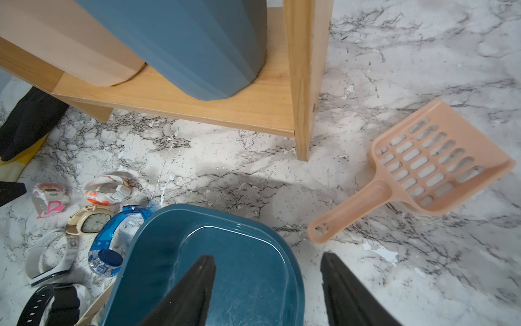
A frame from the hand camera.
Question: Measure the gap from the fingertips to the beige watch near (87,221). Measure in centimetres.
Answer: 27.1

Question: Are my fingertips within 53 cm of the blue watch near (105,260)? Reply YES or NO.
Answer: YES

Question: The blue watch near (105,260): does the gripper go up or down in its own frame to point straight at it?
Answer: down

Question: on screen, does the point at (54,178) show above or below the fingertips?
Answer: above

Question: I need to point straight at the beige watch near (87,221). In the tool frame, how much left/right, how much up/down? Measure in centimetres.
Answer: 23.0 to the left, 8.4 down

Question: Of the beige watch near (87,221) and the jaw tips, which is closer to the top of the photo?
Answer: the beige watch near (87,221)

